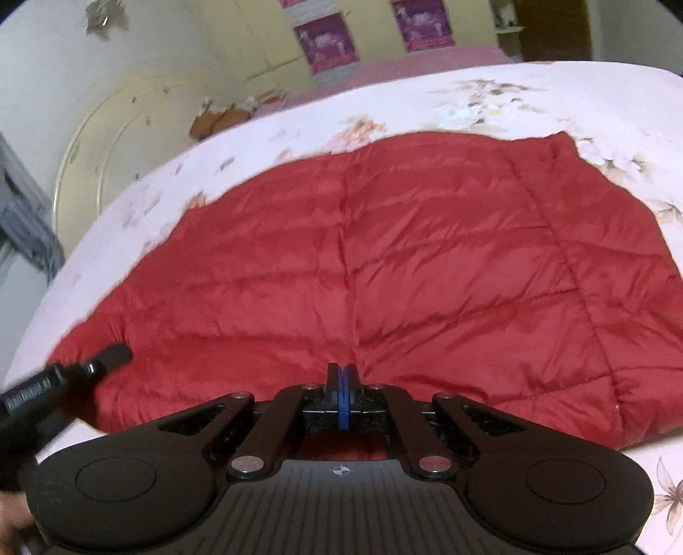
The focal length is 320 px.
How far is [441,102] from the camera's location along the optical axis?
432 mm

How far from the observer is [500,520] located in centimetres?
3.9

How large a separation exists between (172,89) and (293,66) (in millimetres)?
1069

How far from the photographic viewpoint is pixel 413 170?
247mm

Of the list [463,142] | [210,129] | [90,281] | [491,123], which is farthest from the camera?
[210,129]

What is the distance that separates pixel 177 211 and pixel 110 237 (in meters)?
0.24

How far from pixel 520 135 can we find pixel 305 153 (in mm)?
309

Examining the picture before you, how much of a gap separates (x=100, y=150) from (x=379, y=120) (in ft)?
4.39

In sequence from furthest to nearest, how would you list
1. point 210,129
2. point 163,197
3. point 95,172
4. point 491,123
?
point 210,129
point 95,172
point 163,197
point 491,123

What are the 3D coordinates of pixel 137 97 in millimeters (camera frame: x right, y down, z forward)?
(-1091, -1037, 1183)

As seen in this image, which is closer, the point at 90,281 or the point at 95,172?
the point at 90,281

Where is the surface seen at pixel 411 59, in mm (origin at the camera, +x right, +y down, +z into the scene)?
(414, -1436, 1543)

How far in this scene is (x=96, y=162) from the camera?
1007 millimetres

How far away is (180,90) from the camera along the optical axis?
1494 millimetres

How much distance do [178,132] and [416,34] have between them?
1.82 metres

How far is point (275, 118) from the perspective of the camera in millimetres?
634

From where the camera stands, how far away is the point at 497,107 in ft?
1.22

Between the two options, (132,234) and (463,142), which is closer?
(463,142)

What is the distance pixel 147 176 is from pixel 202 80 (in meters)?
1.53

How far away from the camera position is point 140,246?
46.0cm

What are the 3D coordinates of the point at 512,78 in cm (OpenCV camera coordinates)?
(31.9, -40.8, 43.8)

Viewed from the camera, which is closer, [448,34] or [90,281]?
[90,281]

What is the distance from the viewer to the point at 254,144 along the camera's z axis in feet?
1.85
